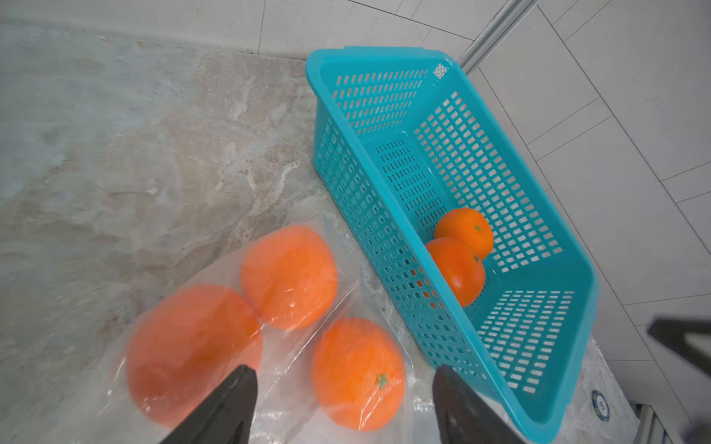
[request] In a straight line, how far is the teal basket near column 416, row 154 from the fingertips?
[reply] Around 37.4 cm.
